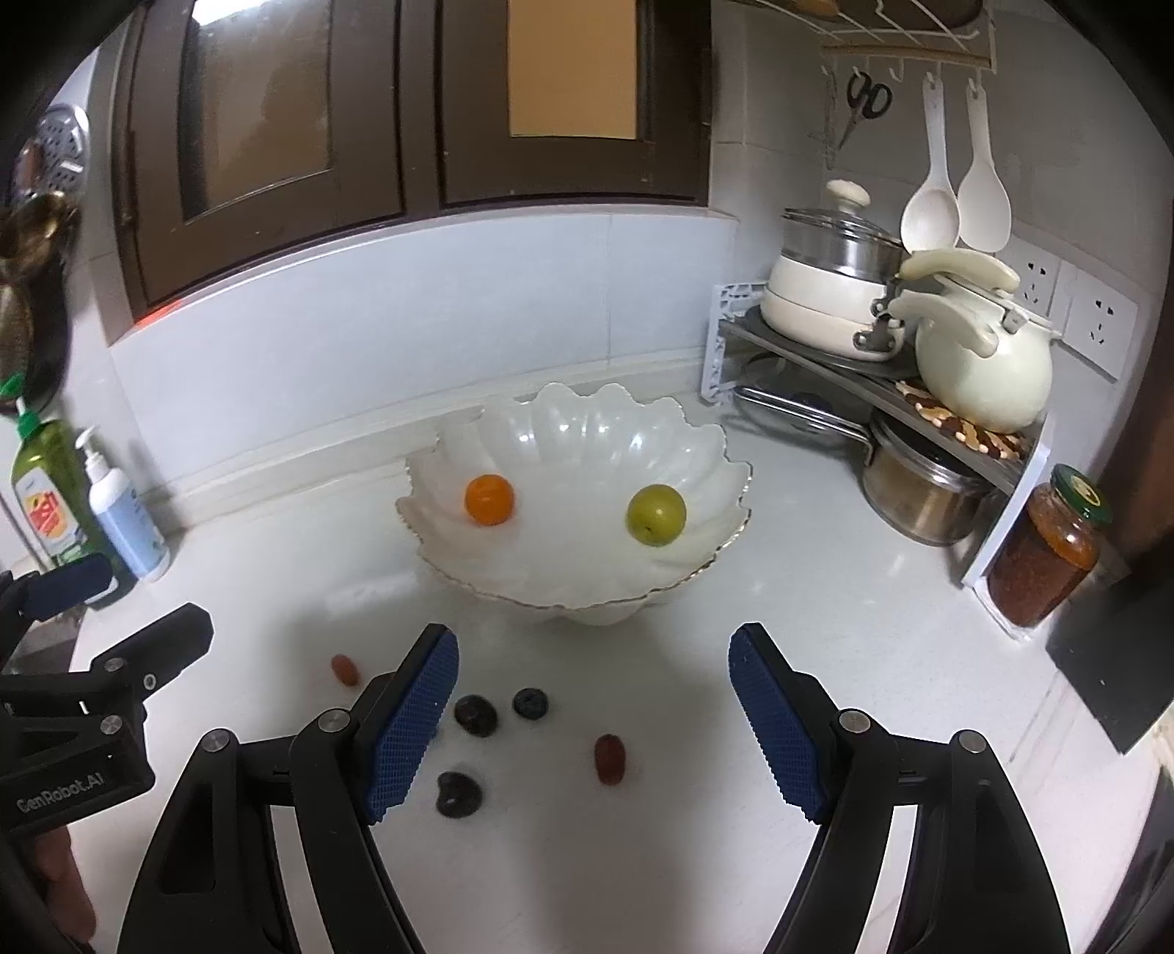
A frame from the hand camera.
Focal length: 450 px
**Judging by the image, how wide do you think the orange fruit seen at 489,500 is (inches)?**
My estimate is 1.7 in.

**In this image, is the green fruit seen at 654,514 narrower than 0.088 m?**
yes

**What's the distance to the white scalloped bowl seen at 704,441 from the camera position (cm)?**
It's roughly 40.7 cm from the lens.

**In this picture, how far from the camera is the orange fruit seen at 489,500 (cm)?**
Depth: 37.4 cm.

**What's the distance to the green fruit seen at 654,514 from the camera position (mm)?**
Maybe 358 mm.

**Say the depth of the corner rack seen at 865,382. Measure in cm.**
I'd estimate 36.6 cm.

